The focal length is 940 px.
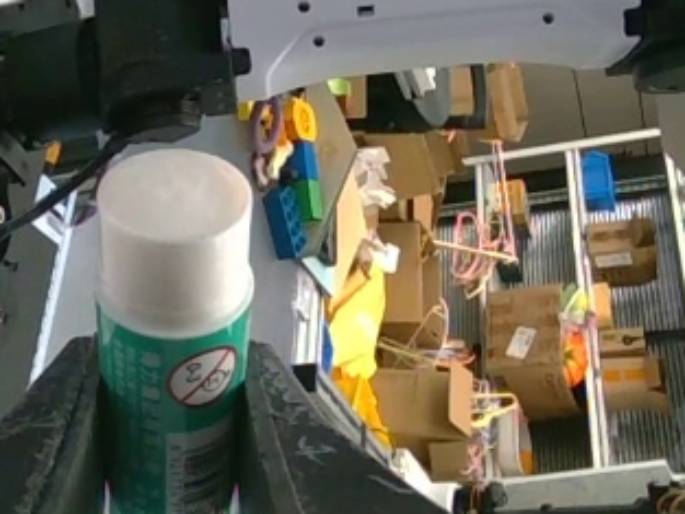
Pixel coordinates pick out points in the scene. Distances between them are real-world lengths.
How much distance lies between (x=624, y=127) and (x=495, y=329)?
1.15 meters

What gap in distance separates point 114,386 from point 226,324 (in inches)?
0.68

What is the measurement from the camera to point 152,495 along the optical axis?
0.401 feet

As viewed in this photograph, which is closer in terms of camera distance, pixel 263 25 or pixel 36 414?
pixel 36 414

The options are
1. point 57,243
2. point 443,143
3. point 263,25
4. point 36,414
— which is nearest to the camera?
point 36,414

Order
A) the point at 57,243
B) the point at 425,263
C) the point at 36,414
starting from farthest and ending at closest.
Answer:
the point at 425,263, the point at 57,243, the point at 36,414

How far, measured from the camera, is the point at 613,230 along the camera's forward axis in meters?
4.29

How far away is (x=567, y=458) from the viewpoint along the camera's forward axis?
12.932 feet

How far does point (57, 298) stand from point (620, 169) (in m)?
4.12

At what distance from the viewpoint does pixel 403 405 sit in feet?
11.10

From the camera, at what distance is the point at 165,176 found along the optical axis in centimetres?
10.8

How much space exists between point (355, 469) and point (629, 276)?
14.052 ft

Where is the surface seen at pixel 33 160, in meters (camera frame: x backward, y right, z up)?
(-0.525, -0.179, 0.056)

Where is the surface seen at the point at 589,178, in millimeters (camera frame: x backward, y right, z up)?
(-4356, 1056, 348)

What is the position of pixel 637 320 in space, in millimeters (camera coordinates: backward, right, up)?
(-4108, 1182, -258)

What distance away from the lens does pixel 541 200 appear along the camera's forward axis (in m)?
4.47

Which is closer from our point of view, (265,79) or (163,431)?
(163,431)

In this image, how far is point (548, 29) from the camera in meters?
0.46

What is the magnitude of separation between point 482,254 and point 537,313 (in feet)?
1.22

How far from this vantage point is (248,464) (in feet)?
0.38

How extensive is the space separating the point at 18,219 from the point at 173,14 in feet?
0.48

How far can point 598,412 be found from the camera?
387.0 cm

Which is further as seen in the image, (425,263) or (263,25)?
(425,263)
